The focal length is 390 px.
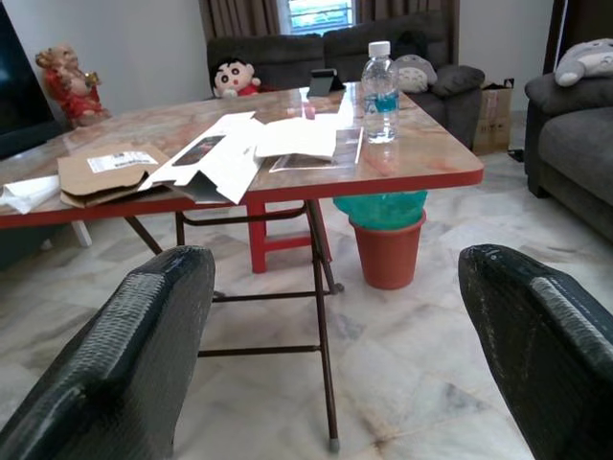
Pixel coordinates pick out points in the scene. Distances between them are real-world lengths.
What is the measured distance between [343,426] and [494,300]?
99.5 cm

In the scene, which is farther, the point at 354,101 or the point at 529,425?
the point at 354,101

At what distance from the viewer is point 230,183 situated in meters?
0.440

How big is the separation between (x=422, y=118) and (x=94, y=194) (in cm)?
53.0

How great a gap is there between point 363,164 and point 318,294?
0.581 m

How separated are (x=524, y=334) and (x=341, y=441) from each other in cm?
97.9

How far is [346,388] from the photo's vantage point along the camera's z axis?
1.059m

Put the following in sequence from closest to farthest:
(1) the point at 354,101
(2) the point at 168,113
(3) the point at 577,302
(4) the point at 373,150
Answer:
(3) the point at 577,302 → (4) the point at 373,150 → (1) the point at 354,101 → (2) the point at 168,113

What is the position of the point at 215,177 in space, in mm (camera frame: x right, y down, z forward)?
(-103, -55, 428)

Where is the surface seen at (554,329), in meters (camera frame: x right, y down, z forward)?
(0.040, 0.017, 0.063)

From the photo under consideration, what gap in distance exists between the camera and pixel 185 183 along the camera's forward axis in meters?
0.411

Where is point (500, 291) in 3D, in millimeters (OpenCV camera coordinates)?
(39, 13, 79)

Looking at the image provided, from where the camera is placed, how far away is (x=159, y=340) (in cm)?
6.4

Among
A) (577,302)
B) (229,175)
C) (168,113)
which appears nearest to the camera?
(577,302)

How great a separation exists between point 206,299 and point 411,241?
1.289 meters

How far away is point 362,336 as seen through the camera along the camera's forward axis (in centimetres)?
123.0

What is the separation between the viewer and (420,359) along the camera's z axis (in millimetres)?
1120

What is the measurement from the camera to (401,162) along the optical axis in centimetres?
48.9

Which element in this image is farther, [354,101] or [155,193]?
[354,101]

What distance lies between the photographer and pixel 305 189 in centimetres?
46.1

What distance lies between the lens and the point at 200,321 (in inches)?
3.62

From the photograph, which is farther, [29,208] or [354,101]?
[354,101]

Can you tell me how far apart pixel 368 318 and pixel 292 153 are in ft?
2.985
